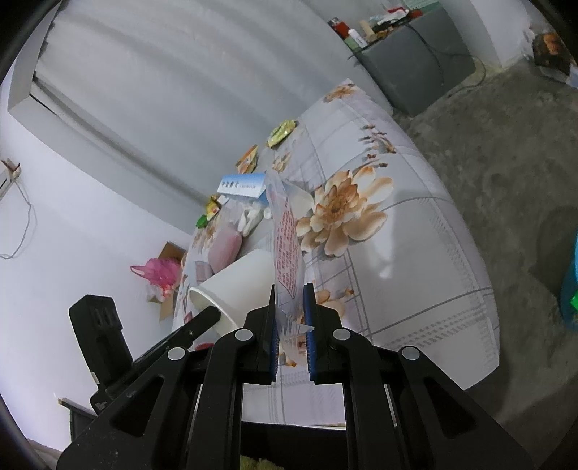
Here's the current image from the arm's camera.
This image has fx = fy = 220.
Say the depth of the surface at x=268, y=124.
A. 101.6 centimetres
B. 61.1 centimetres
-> A
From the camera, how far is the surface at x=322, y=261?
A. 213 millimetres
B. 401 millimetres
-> A
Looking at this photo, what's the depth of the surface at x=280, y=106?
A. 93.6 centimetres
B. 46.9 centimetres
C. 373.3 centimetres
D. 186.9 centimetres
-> A
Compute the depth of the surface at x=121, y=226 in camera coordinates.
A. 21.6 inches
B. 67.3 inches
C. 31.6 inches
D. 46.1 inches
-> D
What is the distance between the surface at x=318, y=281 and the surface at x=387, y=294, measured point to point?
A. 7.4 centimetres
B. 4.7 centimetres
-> A
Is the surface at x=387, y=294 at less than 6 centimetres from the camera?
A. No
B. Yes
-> A
